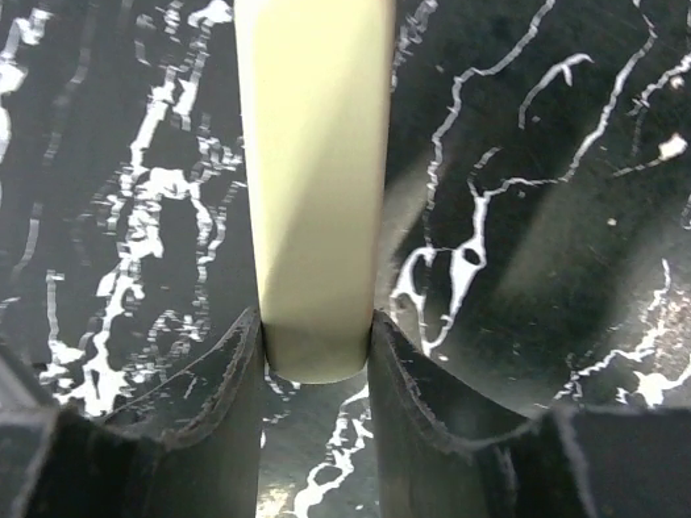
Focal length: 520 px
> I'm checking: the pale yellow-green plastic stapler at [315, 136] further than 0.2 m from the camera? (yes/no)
No.
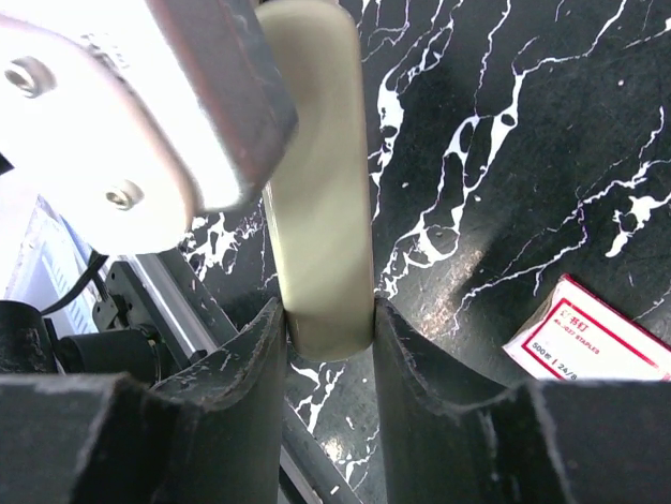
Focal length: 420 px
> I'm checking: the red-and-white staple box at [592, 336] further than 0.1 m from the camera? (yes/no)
Yes.
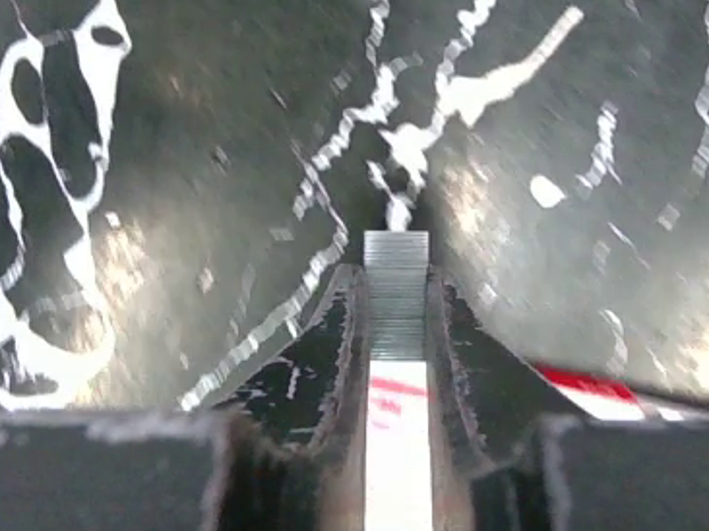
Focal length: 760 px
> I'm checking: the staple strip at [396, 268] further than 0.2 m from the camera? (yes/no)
No.
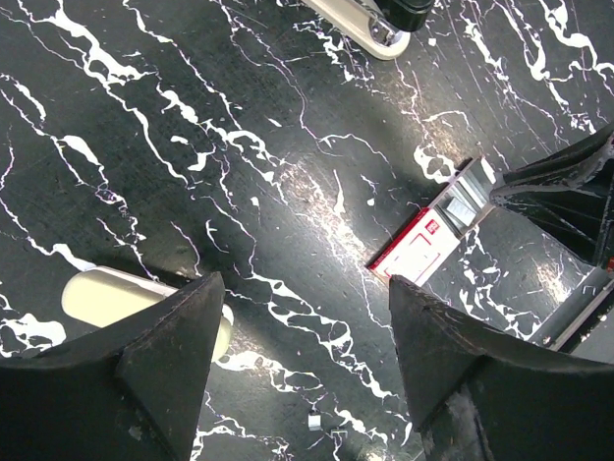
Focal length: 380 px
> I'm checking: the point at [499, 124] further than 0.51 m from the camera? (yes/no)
No.
